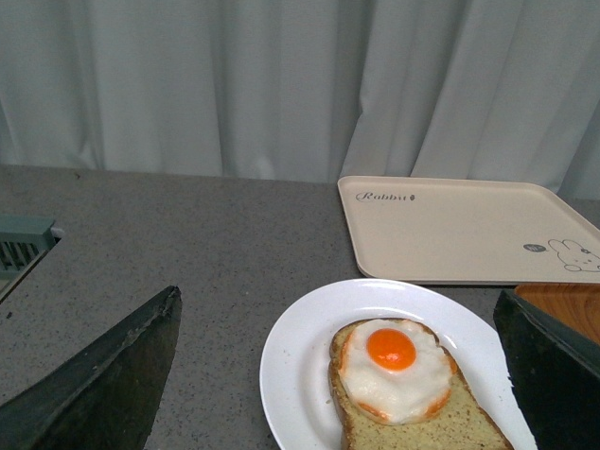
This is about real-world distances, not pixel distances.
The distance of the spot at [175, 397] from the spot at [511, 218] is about 55.4 cm.
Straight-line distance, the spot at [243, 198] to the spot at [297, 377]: 35.5 cm.
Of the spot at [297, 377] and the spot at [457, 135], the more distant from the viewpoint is the spot at [457, 135].
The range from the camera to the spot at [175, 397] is 30.6 cm.
